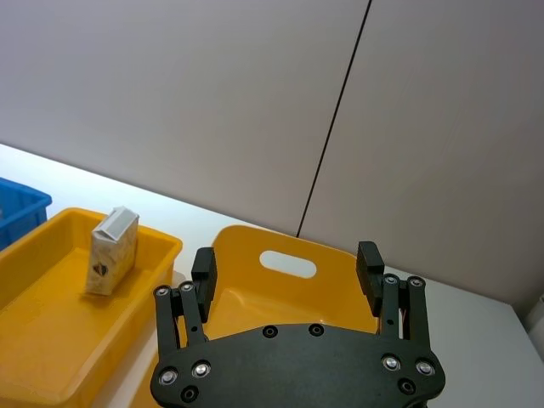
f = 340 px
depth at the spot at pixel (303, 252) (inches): 18
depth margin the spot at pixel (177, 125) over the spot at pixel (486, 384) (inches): 5
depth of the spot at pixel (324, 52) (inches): 19
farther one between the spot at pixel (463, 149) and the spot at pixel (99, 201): spot at pixel (99, 201)
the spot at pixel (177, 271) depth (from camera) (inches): 20
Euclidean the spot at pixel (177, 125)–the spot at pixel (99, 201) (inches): 8
